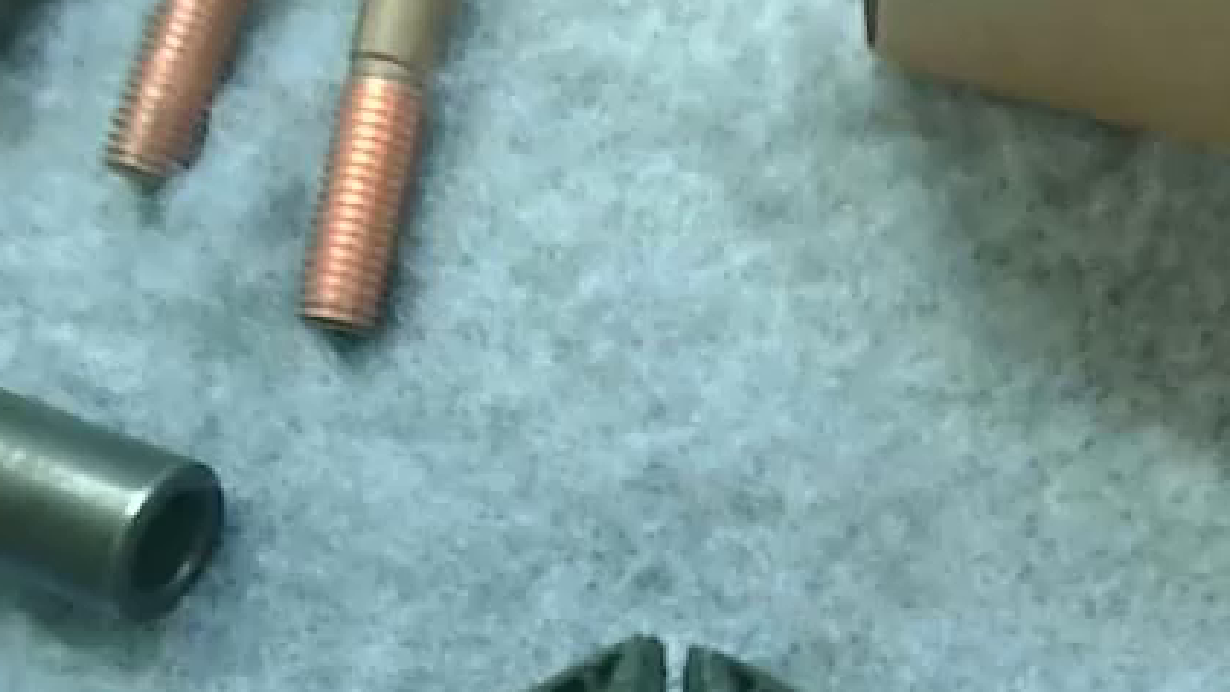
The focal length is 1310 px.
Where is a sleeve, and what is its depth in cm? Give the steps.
Position in the image: (30, 492)
Endpoints: (0, 556), (55, 412)
Size in pixels = sqrt((55 - 0)^2 + (556 - 412)^2) = 154 px
Physical size: about 1.5 cm
Distance from the camera = focal length * physical size / size in pixels = 1310 * 1.5 / 154 = 12.8 cm
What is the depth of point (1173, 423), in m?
0.138
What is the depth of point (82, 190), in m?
0.150
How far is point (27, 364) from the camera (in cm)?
14.8
